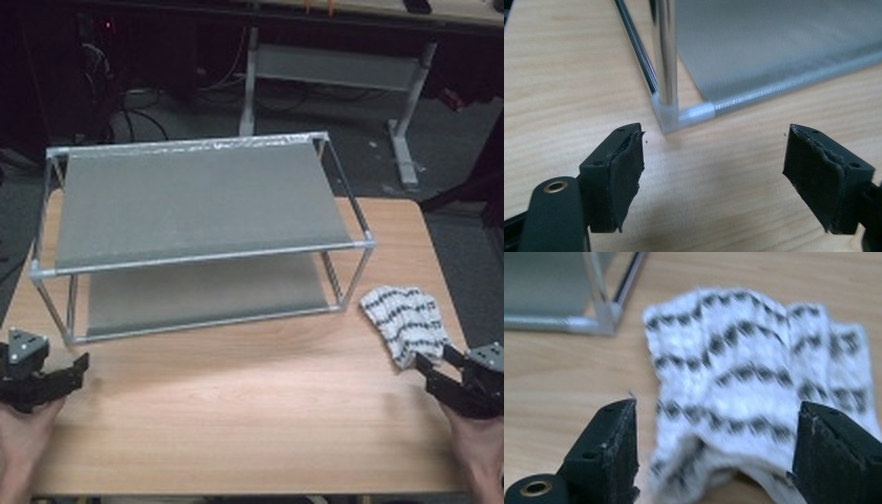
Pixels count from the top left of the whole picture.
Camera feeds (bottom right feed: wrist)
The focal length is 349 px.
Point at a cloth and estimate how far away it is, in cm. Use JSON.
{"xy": [754, 405], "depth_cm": 16.0}
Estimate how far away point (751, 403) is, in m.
0.161
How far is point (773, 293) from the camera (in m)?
0.279
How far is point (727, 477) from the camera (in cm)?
16.2
